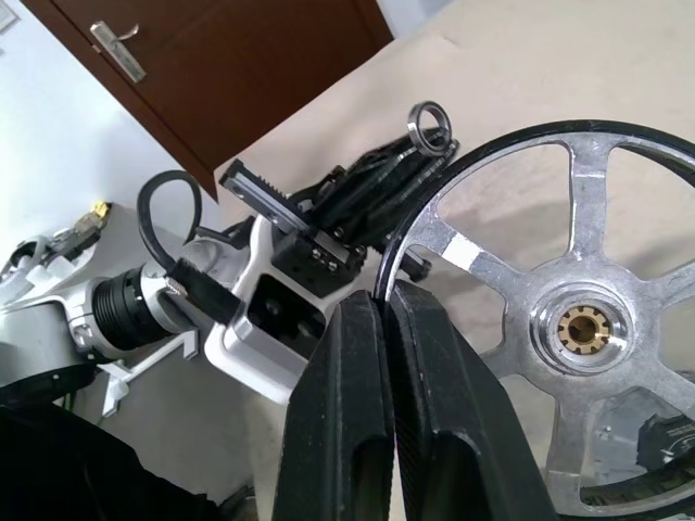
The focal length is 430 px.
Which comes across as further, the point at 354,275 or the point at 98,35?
the point at 98,35

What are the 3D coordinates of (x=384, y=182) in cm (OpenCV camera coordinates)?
(1.6, -3.1, 17.8)

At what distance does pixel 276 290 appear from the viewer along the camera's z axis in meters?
0.191

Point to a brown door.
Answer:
(218,65)

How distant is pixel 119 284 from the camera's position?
0.920ft

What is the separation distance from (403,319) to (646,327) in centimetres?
5.7

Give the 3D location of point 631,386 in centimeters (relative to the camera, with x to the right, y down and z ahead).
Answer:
(6.2, 2.8, 9.2)

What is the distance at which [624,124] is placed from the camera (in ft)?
0.295

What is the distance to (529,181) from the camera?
1.041ft

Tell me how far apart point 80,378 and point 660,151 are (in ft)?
1.113

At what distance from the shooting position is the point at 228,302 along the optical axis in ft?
0.563

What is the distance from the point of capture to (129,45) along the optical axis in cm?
103.8

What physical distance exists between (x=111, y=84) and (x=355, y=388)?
1.273 m

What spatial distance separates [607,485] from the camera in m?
0.096

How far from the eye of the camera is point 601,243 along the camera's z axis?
0.312ft

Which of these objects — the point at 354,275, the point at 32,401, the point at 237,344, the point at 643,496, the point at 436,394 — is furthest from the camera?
the point at 32,401

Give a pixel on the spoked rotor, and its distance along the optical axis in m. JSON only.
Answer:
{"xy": [576, 327], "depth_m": 0.095}

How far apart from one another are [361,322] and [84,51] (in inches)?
49.61

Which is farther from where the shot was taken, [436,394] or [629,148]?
[629,148]
